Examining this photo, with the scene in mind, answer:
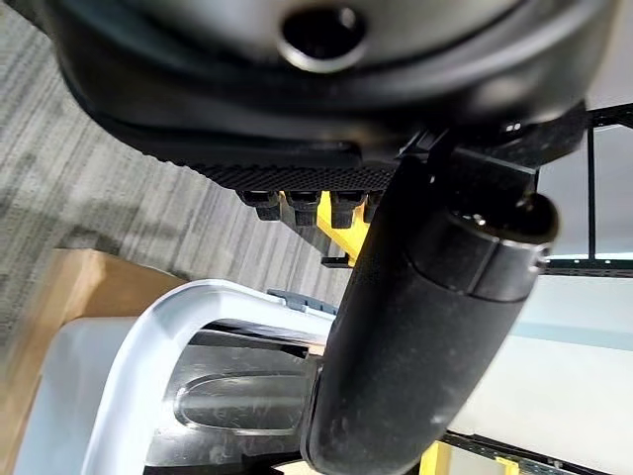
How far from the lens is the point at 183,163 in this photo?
6.8cm

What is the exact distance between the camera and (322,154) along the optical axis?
60mm

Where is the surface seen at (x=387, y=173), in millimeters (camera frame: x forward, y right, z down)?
(80, 15, -21)

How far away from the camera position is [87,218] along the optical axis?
1.605 ft

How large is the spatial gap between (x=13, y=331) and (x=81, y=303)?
16.3 cm

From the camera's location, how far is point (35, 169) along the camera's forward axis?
436mm

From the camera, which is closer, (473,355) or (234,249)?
(473,355)

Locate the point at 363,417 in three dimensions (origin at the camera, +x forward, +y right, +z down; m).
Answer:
(0.070, 0.007, 0.039)

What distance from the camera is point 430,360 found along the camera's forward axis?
6.1cm

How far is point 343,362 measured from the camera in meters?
0.068

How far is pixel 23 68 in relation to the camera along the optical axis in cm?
41.9

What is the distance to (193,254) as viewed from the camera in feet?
2.114

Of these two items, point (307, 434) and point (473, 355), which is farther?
point (307, 434)

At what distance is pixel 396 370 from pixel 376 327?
1.1 cm

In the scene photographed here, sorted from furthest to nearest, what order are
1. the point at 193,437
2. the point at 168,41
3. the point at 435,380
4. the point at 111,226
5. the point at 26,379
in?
1. the point at 111,226
2. the point at 26,379
3. the point at 193,437
4. the point at 435,380
5. the point at 168,41

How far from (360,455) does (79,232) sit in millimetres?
588

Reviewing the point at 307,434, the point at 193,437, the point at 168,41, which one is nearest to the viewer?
the point at 168,41

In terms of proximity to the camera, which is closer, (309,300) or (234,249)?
(309,300)

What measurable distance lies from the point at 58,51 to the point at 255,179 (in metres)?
0.047

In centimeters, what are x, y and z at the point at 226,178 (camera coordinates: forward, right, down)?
(8.6, -3.0, -2.1)

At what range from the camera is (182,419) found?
264 mm

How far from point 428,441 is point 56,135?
63.2 centimetres

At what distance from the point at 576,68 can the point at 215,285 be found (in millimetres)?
234
